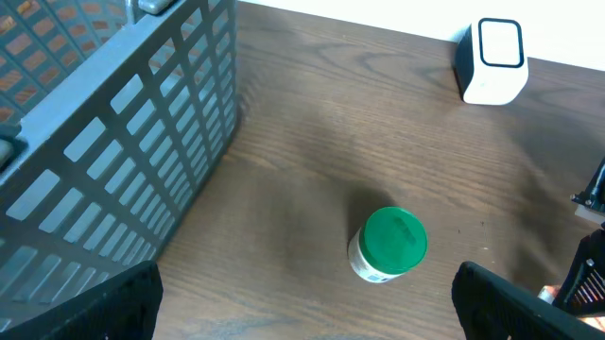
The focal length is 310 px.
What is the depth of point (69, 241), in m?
0.186
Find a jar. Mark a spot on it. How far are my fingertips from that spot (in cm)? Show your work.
Where the fingertips would meet: pixel (301, 279), depth ≈ 9.5 cm
Jar: pixel (389, 243), depth ≈ 30.9 cm
Ahead = object depth - fingertip depth = 30.9 - 9.5 = 21.4 cm
Right of the fingertips ≈ 8.6 cm
Down from the fingertips ≈ 4.0 cm
Distance = √(ahead² + right² + down²) = √(21.4² + 8.6² + 4.0²) = 23.4 cm
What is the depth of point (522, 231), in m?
0.414
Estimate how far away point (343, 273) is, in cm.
37.2
